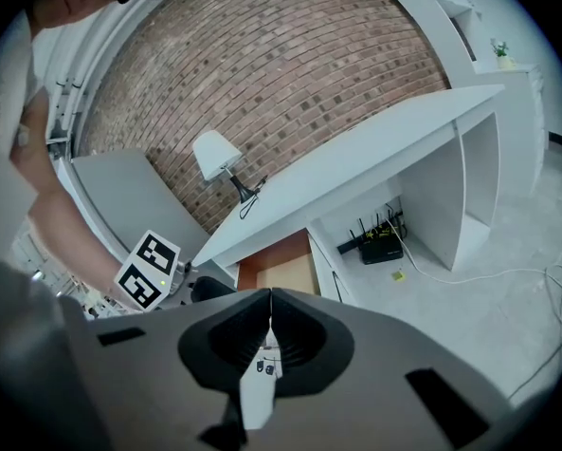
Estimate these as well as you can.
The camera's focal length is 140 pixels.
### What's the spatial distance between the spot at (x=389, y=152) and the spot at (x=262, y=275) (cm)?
54.3 cm

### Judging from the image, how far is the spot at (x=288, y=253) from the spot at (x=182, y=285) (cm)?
35.2 cm

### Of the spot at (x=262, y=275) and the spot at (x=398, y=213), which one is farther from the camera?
the spot at (x=398, y=213)

